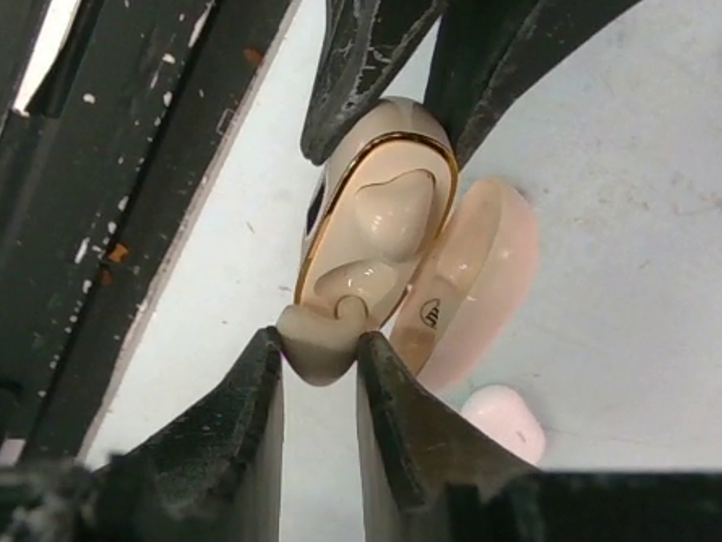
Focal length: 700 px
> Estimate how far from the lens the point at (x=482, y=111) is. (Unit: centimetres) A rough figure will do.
Roughly 13 cm from the viewpoint.
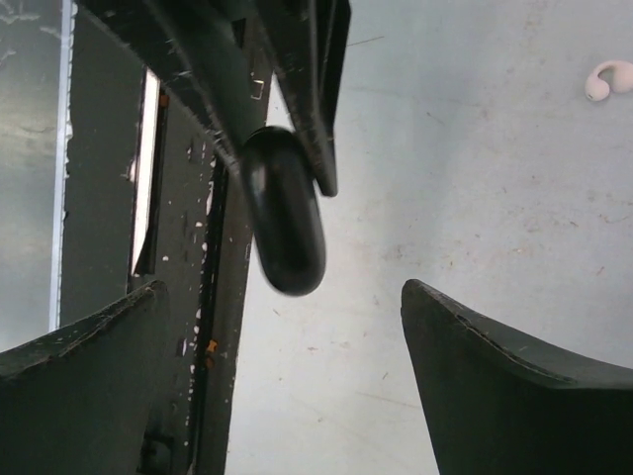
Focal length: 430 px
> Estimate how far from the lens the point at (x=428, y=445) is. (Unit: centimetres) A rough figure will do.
Roughly 33 cm from the viewpoint.
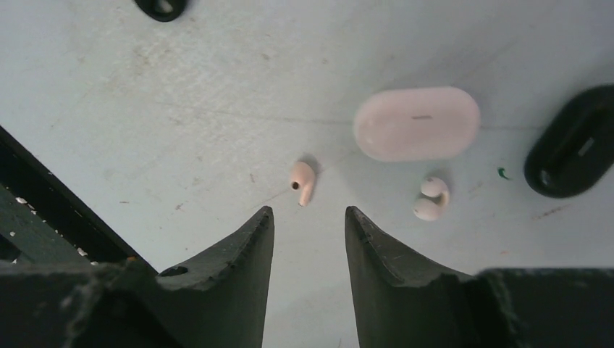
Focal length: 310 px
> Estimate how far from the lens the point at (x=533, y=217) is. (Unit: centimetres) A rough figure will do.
Roughly 21 cm from the viewpoint.
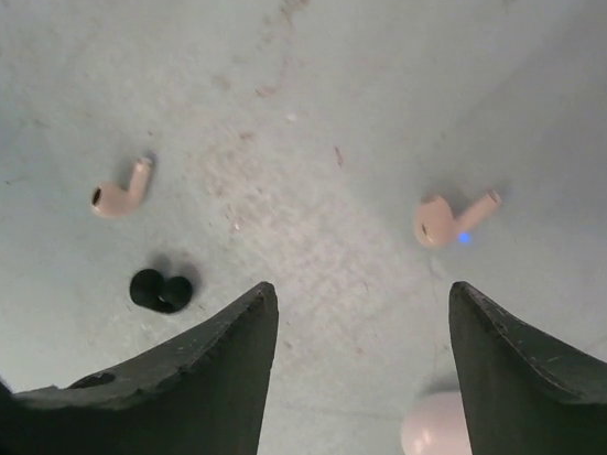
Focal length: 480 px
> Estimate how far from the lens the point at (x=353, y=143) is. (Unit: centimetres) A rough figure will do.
Roughly 17 cm from the viewpoint.
